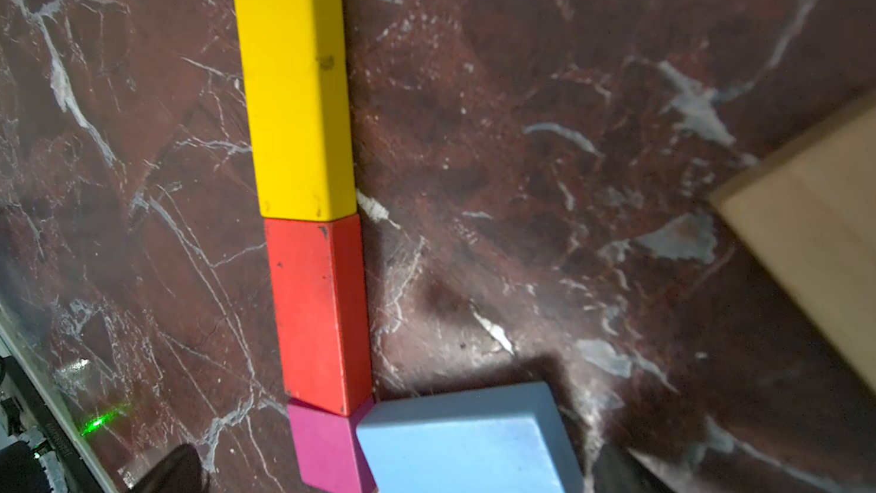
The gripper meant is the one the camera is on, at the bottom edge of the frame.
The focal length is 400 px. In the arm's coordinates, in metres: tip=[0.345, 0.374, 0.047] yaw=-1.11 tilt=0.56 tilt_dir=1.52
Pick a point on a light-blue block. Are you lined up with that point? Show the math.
Light-blue block: at (465, 455)
Going straight down, the gripper lands at: (433, 413)
Error right in the picture ~ 0.010 m
Error up in the picture ~ -0.008 m
Picture right, in the arm's axes = (cos(yaw), sin(yaw)) = (cos(-1.11), sin(-1.11)) = (0.445, -0.896)
Picture up, in the arm's axes = (-sin(yaw), cos(yaw)) = (0.896, 0.445)
Move = error right * picture right + error up * picture up = 0.010 * (0.445, -0.896) + (-0.008) * (0.896, 0.445) = (-0.003, -0.013) m
New position = tip + move = (0.345, 0.374) + (-0.003, -0.013) = (0.342, 0.361) m
Length of the move = sqrt((-0.003)**2 + (-0.013)**2) = 0.013 m
Lined up (within 0.02 m)? 0.013 < 0.02, so yes
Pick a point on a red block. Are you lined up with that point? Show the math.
Red block: at (315, 250)
Going straight down, the gripper lands at: (433, 413)
Error right in the picture ~ -0.038 m
Error up in the picture ~ 0.040 m
Picture right, in the arm's axes = (cos(yaw), sin(yaw)) = (cos(-1.11), sin(-1.11)) = (0.445, -0.896)
Picture up, in the arm's axes = (-sin(yaw), cos(yaw)) = (0.896, 0.445)
Move = error right * picture right + error up * picture up = -0.038 * (0.445, -0.896) + 0.040 * (0.896, 0.445) = (0.019, 0.052) m
New position = tip + move = (0.345, 0.374) + (0.019, 0.052) = (0.364, 0.426) m
Length of the move = sqrt(0.019**2 + 0.052**2) = 0.055 m
Lined up (within 0.02 m)? 0.055 >= 0.02, so no
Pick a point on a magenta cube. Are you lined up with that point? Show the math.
Magenta cube: at (331, 460)
Going straight down, the gripper lands at: (433, 413)
Error right in the picture ~ -0.037 m
Error up in the picture ~ -0.031 m
Picture right, in the arm's axes = (cos(yaw), sin(yaw)) = (cos(-1.11), sin(-1.11)) = (0.445, -0.896)
Picture up, in the arm's axes = (-sin(yaw), cos(yaw)) = (0.896, 0.445)
Move = error right * picture right + error up * picture up = -0.037 * (0.445, -0.896) + (-0.031) * (0.896, 0.445) = (-0.044, 0.019) m
New position = tip + move = (0.345, 0.374) + (-0.044, 0.019) = (0.301, 0.393) m
Length of the move = sqrt((-0.044)**2 + 0.019**2) = 0.048 m
Lined up (within 0.02 m)? 0.048 >= 0.02, so no
